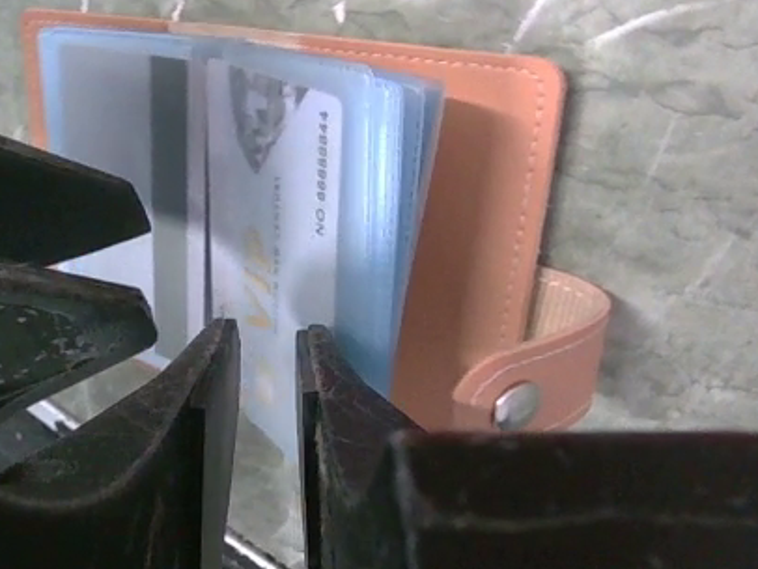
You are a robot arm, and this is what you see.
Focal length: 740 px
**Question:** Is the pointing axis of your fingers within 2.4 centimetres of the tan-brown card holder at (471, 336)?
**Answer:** No.

